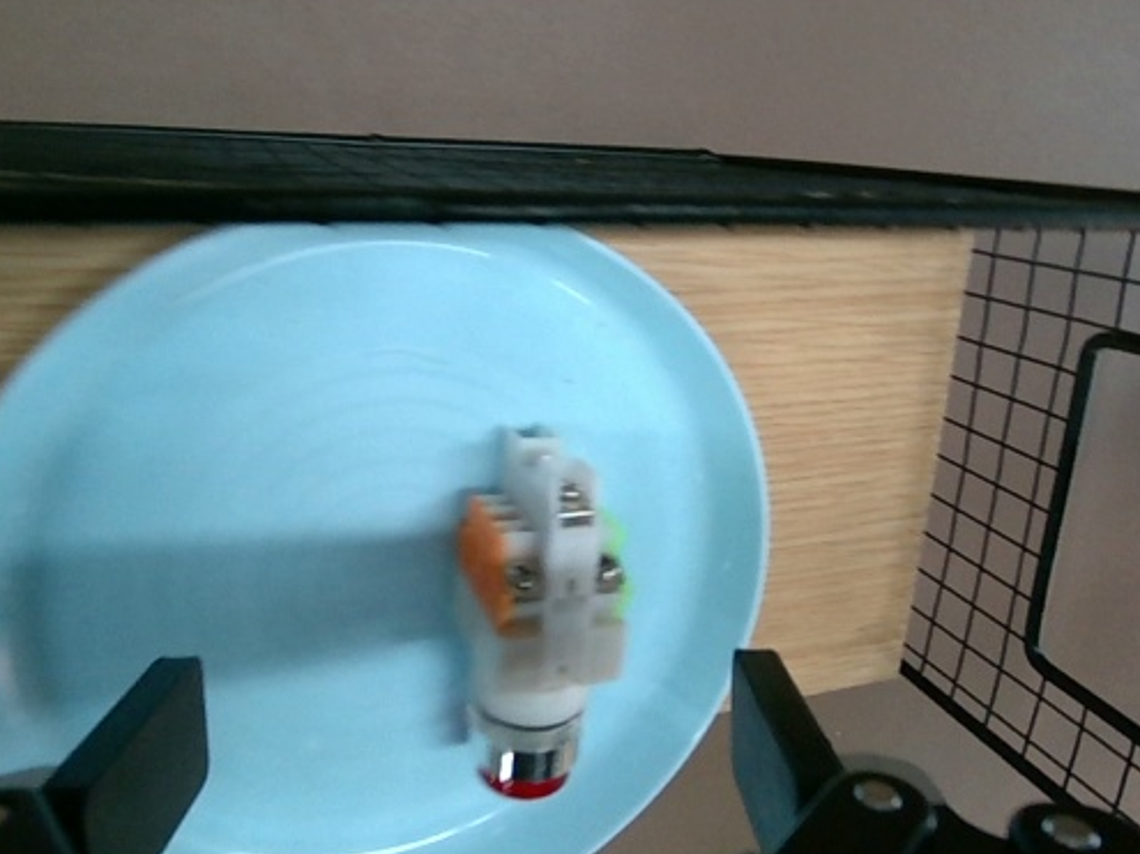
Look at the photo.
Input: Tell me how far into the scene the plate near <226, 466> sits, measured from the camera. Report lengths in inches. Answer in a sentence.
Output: From the lens, the plate near <226, 466> is about 7.9 in away.
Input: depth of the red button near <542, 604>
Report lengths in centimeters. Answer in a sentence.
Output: In camera coordinates, the red button near <542, 604> has a depth of 21.7 cm.
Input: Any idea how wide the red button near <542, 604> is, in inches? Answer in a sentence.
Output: The width of the red button near <542, 604> is 1.6 in.
